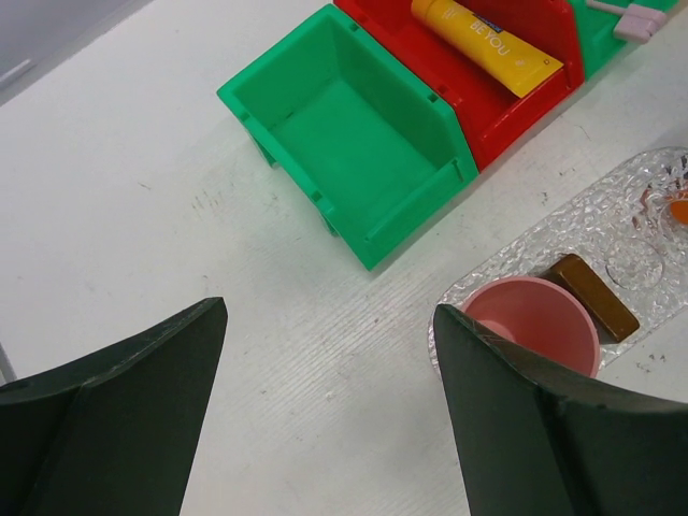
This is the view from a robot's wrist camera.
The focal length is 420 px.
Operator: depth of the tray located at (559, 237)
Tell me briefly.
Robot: I'd estimate 34.8 cm.
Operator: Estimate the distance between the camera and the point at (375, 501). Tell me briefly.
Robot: Somewhere near 32.1 cm.
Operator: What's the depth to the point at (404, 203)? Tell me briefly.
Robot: It's about 32.9 cm away.
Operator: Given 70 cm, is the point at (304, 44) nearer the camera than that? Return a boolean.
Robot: True
